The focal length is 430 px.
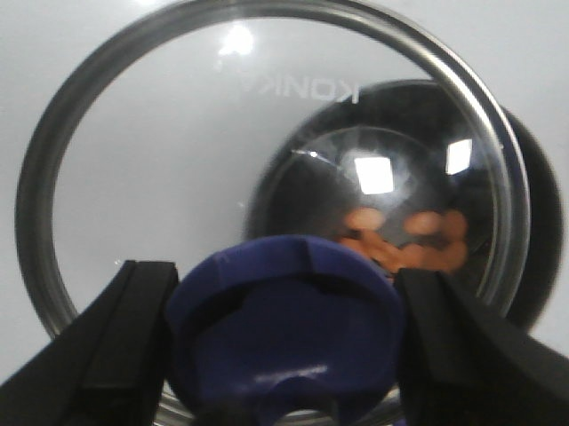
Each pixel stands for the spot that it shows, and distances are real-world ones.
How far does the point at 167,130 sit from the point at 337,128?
4.73 inches

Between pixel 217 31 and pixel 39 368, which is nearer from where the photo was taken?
pixel 39 368

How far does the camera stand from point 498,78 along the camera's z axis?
0.329m

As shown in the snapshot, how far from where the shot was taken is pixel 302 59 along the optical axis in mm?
313

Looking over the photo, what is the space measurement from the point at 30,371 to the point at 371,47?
29.9 centimetres

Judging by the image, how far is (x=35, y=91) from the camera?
11.61 inches

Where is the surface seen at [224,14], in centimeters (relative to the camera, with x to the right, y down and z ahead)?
(-2.3, -6.7, 16.4)

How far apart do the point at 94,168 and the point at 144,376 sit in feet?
0.811

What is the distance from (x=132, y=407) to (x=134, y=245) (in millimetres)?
236

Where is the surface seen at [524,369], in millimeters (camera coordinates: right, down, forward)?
(39, 29, 71)

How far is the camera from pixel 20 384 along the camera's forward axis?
69 millimetres

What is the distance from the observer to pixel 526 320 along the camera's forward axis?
22.7 cm

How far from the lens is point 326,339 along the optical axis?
0.098 meters

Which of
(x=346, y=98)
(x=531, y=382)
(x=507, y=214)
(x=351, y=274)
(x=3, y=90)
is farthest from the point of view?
(x=3, y=90)

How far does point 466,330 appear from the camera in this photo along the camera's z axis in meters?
0.088

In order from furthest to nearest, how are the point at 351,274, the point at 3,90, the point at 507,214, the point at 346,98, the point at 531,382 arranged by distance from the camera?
1. the point at 3,90
2. the point at 346,98
3. the point at 507,214
4. the point at 351,274
5. the point at 531,382

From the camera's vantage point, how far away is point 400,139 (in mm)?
283

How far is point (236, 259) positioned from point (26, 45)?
283 millimetres

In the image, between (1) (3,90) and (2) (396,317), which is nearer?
(2) (396,317)

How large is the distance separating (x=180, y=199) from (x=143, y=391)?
233 mm

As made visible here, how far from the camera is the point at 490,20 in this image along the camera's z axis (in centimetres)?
32.9

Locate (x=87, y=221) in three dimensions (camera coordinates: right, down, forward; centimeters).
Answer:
(-13.4, 1.9, 29.8)

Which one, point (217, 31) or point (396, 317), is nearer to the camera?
point (396, 317)
